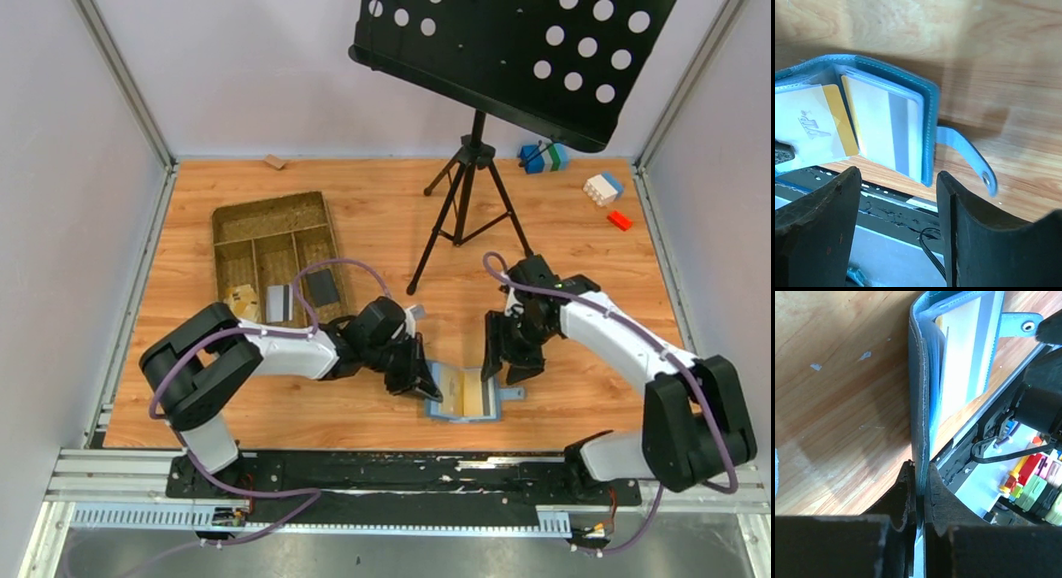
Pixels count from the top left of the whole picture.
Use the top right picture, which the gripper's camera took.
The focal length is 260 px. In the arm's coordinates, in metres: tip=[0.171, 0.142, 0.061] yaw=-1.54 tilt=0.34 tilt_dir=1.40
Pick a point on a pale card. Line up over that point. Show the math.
Pale card: pixel (886, 122)
Spot straight below the gripper: (913, 138)
Offset right in the picture: about -0.020 m
Offset up in the picture: about 0.007 m
Picture right, in the arm's axes = (cos(yaw), sin(yaw)) = (cos(-1.54), sin(-1.54)) = (0.031, -1.000)
Picture up, in the arm's axes = (-sin(yaw), cos(yaw)) = (1.000, 0.031)
Move = offset right * picture right + offset up * picture up = -0.020 * (0.031, -1.000) + 0.007 * (1.000, 0.031) = (0.006, 0.020) m
New position = tip + move = (0.171, 0.142) + (0.006, 0.020) = (0.177, 0.162) m
Distance to move = sqrt(0.006^2 + 0.020^2) = 0.021 m
Lined up before moving (within 0.02 m)? 0.021 >= 0.02, so no
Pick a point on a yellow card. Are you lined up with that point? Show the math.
Yellow card: pixel (839, 122)
Spot straight below the gripper: (913, 138)
Offset right in the picture: about -0.057 m
Offset up in the picture: about -0.003 m
Picture right, in the arm's axes = (cos(yaw), sin(yaw)) = (cos(-1.54), sin(-1.54)) = (0.031, -1.000)
Picture up, in the arm's axes = (-sin(yaw), cos(yaw)) = (1.000, 0.031)
Move = offset right * picture right + offset up * picture up = -0.057 * (0.031, -1.000) + (-0.003) * (1.000, 0.031) = (-0.005, 0.057) m
New position = tip + move = (0.171, 0.142) + (-0.005, 0.057) = (0.166, 0.199) m
Distance to move = sqrt((-0.005)^2 + 0.057^2) = 0.057 m
Lined up (within 0.02 m)? 0.057 >= 0.02, so no
